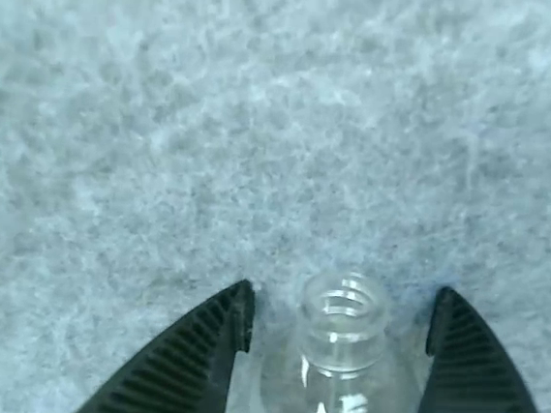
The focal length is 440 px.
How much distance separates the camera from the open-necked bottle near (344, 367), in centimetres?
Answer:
Around 11.7 cm.
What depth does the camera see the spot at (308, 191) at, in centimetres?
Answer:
Maybe 10.2 cm.
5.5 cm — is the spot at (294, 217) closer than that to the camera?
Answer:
No
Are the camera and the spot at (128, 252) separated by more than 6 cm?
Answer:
Yes
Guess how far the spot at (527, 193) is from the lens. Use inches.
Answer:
3.9 in from the camera.
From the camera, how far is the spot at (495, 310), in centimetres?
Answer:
The camera is 11.4 cm from the spot at (495, 310).
